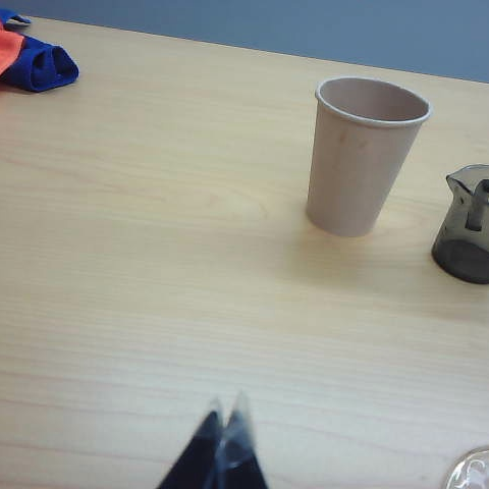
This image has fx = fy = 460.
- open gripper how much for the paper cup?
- It's about 6.2 cm across.
